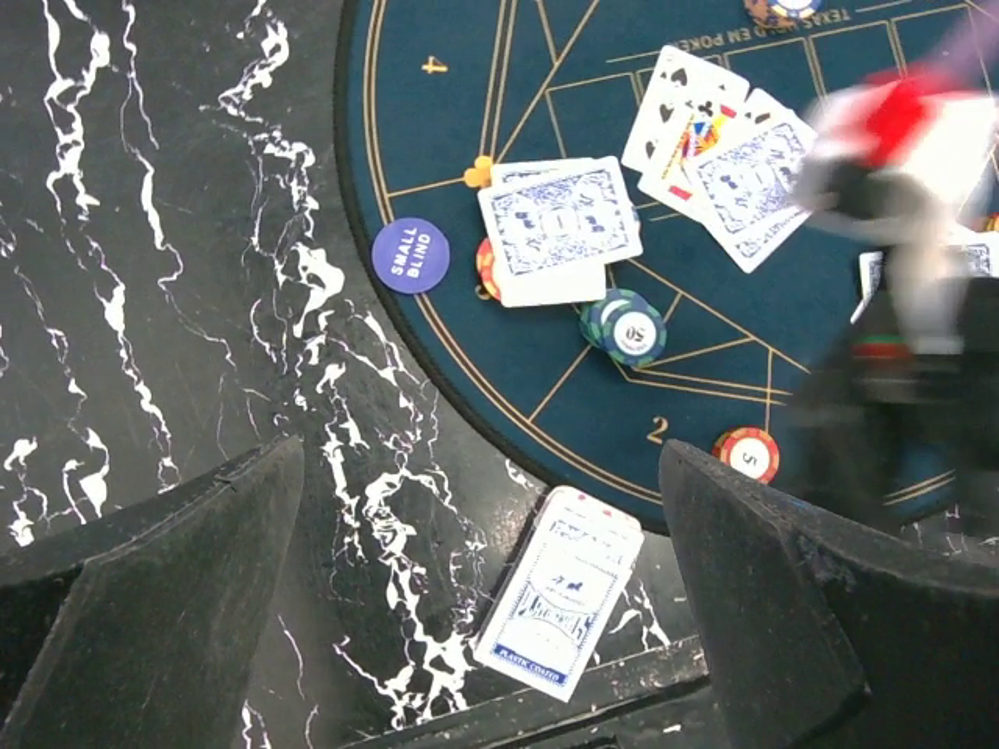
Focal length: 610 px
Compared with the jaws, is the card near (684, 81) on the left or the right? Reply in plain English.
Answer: For alignment with the card near (684, 81), the direction of travel is right.
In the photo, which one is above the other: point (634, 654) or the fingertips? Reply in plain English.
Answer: The fingertips appear above point (634, 654) in the photo.
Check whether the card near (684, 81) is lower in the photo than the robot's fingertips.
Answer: No.
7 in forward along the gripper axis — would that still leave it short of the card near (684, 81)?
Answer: yes
